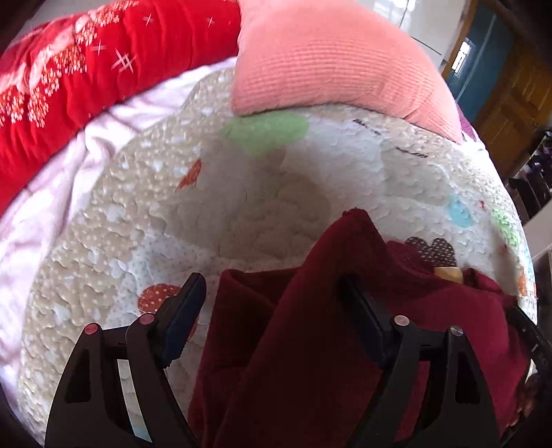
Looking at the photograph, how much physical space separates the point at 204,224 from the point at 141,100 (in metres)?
0.270

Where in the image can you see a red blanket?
[86,69]

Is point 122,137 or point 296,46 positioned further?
point 122,137

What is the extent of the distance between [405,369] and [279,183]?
153mm

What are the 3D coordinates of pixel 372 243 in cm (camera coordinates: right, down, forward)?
(5.5, 1.0, 10.9)

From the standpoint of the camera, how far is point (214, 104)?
21.9 centimetres

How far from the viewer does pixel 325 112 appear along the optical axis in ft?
0.743

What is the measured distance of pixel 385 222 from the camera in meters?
0.166

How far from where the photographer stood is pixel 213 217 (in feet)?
0.493

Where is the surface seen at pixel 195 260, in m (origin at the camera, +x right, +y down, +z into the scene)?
(-0.051, 0.023, 0.133)

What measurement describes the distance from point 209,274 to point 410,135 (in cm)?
31.7

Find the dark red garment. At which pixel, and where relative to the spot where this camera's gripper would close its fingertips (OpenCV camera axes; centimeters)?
[310,327], offset (1.8, 1.3, -4.0)

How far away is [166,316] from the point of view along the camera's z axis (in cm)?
7.4

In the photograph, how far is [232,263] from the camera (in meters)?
0.136

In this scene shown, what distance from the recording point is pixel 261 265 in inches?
5.42

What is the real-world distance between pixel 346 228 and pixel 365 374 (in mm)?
85

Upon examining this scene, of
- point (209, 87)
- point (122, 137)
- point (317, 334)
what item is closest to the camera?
point (317, 334)

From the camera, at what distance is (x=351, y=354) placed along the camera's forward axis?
0.307ft

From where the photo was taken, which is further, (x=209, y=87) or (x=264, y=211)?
(x=209, y=87)
